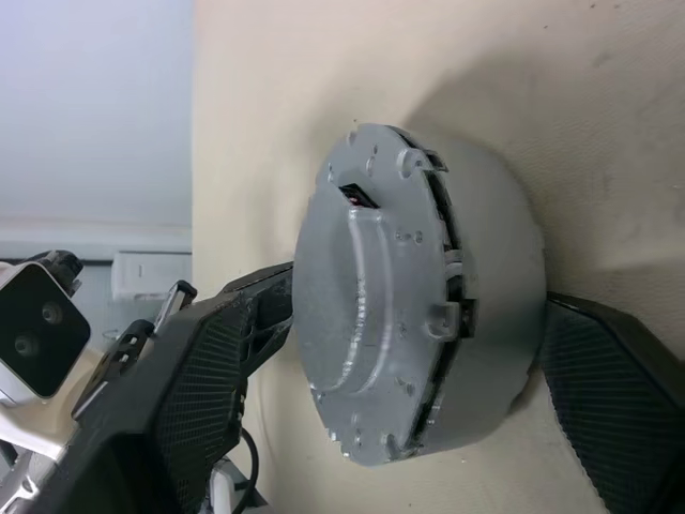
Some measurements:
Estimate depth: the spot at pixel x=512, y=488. 10.2 cm
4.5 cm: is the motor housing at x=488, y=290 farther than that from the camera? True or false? true
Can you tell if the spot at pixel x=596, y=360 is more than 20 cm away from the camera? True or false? false
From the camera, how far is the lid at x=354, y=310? 9.6 cm
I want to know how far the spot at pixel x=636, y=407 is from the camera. 6.3 cm
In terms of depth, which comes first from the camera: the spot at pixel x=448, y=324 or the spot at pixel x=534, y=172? the spot at pixel x=448, y=324
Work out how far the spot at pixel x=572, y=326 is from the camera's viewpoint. 7.8 cm
